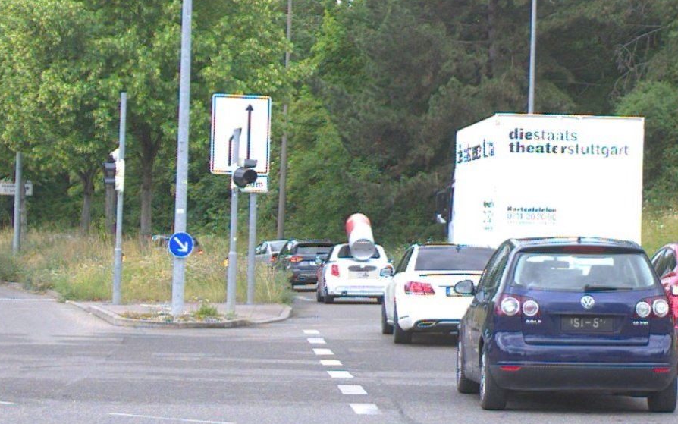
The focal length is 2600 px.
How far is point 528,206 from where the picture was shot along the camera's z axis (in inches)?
1743

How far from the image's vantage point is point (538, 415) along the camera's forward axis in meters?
22.8

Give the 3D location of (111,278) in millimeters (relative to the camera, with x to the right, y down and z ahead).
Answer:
(-4797, 1392, 54565)

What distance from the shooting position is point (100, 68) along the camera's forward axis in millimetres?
61422

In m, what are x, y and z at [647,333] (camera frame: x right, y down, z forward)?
(2.60, 1.01, 21.92)

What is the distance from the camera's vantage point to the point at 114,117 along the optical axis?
201ft

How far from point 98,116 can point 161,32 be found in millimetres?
2728

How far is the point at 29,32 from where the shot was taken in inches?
2746

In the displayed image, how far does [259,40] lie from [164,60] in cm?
270

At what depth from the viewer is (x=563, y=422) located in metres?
21.5

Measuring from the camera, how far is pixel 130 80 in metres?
60.9

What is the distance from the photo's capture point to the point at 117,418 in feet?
70.0

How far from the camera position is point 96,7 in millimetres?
61110

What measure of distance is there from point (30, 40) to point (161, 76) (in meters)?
9.89

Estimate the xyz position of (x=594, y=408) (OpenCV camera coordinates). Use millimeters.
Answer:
(2330, 1783, 23753)
